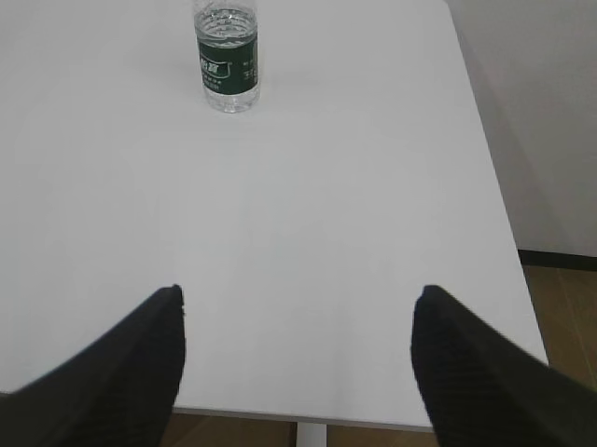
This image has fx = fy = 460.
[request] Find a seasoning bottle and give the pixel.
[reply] seasoning bottle not visible
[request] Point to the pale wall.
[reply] column 550, row 112
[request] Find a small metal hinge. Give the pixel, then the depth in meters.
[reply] small metal hinge not visible
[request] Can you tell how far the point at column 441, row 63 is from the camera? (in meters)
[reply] about 0.574 metres
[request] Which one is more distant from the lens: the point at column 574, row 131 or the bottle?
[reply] the point at column 574, row 131
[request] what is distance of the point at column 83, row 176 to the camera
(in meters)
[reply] about 0.421 metres
